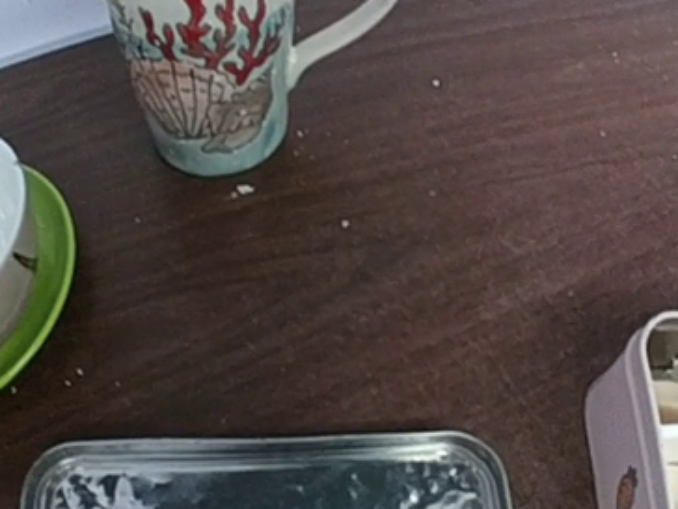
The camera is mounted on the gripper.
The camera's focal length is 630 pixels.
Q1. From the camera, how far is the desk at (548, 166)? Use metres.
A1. 0.33 m

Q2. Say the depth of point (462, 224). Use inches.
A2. 12 in

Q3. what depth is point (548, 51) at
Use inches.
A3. 16 in

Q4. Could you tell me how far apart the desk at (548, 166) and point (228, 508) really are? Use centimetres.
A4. 24 cm

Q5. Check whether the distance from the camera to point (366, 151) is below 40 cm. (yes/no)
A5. yes

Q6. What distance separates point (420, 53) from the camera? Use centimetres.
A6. 39 cm

